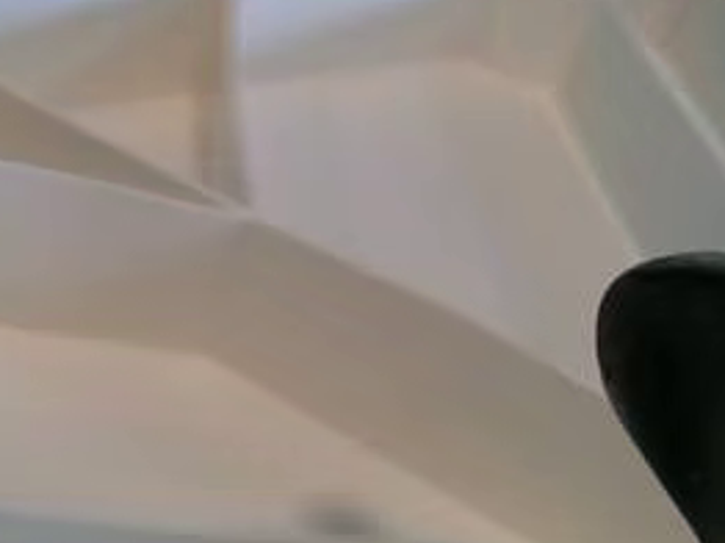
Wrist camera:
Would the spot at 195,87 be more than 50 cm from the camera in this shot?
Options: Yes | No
No
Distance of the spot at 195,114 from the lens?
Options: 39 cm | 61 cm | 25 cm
25 cm
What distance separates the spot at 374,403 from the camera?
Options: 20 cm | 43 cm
20 cm
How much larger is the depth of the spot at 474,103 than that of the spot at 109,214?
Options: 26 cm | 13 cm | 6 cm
13 cm
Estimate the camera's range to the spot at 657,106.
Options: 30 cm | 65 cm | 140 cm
30 cm
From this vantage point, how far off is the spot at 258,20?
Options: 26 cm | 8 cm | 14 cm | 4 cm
26 cm
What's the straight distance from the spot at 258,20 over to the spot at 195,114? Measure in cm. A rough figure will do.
3 cm
